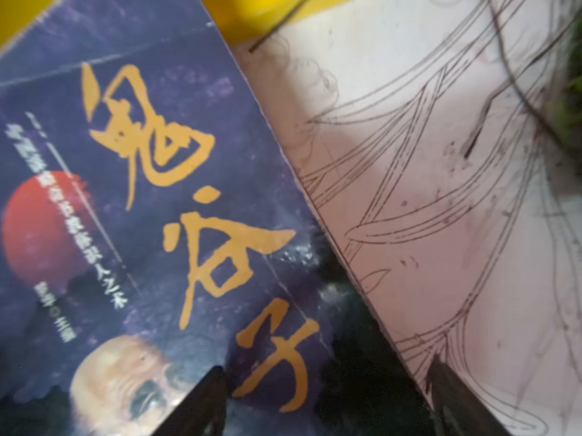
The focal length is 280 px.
(1) What's the z-distance of the dark purple portrait-cover paperback at 106,245 from the camera, in cm?
Solution: 10.8 centimeters
(2) how far between the dark purple portrait-cover paperback at 106,245 and the spot at pixel 162,216
Report lengths in cm.
Solution: 2.3 centimeters
(3) Quick one: depth of the spot at pixel 428,360, in cm?
Solution: 10.1 centimeters
(4) distance camera the spot at pixel 162,216
Report lengths in cm.
Solution: 10.3 centimeters
(5) From the camera, how far is the spot at pixel 81,142, in cm?
Solution: 10.6 centimeters
(6) How far off is the spot at pixel 535,19 from whoever took this picture, in cm?
Solution: 8.3 centimeters
